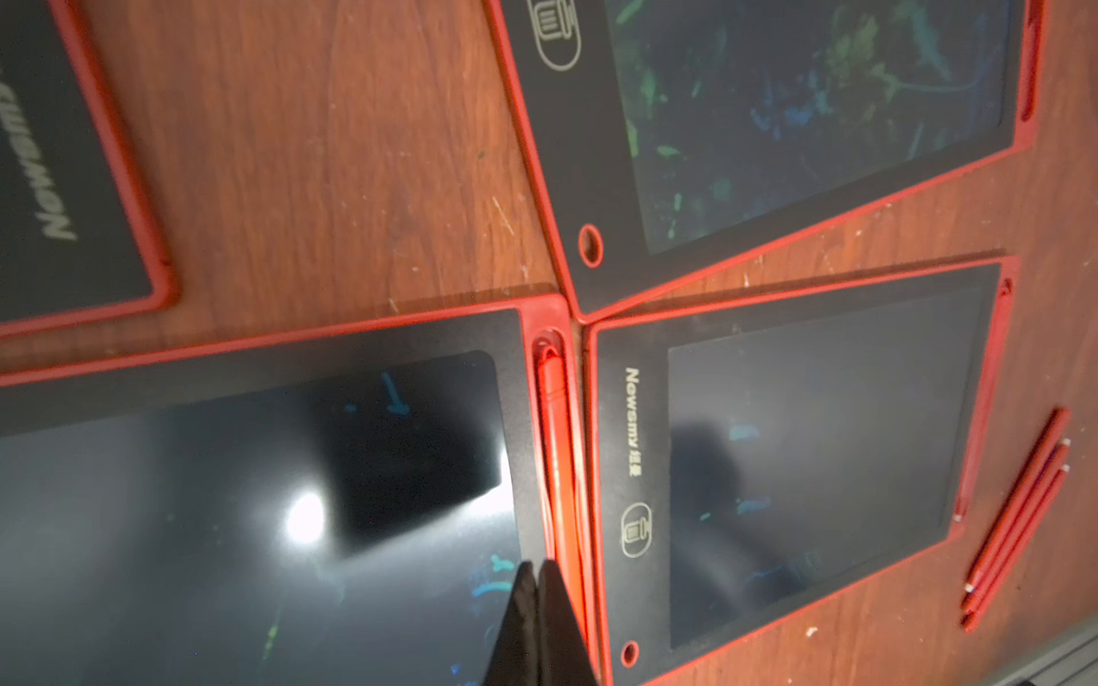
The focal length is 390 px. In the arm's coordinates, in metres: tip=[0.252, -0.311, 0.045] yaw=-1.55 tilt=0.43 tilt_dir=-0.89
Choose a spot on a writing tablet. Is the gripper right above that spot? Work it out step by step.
Writing tablet: at (178, 534)
Where the gripper would land: (513, 508)
Gap right in the picture ≈ -0.084 m
Gap up in the picture ≈ 0.010 m, ignoring height (the point only appears below the landing spot because of the viewpoint)
Picture right, in the arm's axes = (cos(yaw), sin(yaw)) = (cos(-1.55), sin(-1.55)) = (0.021, -1.000)
Picture up, in the arm's axes = (-sin(yaw), cos(yaw)) = (1.000, 0.021)
Move = gap right × picture right + gap up × picture up = -0.084 × (0.021, -1.000) + 0.010 × (1.000, 0.021) = (0.008, 0.084) m
Target = tip + move = (0.252, -0.311) + (0.008, 0.084) = (0.260, -0.227) m
Distance to move = √(0.008² + 0.084²) = 0.084 m
Lined up (within 0.02 m)? 0.084 ≥ 0.02, so no
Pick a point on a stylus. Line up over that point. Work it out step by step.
Stylus: at (555, 452)
Where the gripper would land: (513, 508)
Gap right in the picture ≈ 0.012 m
Gap up in the picture ≈ 0.017 m
Picture right, in the arm's axes = (cos(yaw), sin(yaw)) = (cos(-1.55), sin(-1.55)) = (0.021, -1.000)
Picture up, in the arm's axes = (-sin(yaw), cos(yaw)) = (1.000, 0.021)
Move = gap right × picture right + gap up × picture up = 0.012 × (0.021, -1.000) + 0.017 × (1.000, 0.021) = (0.017, -0.012) m
Target = tip + move = (0.252, -0.311) + (0.017, -0.012) = (0.269, -0.323) m
Distance to move = √(0.017² + (-0.012)²) = 0.021 m
Lined up before moving (within 0.02 m)? 0.021 ≥ 0.02, so no
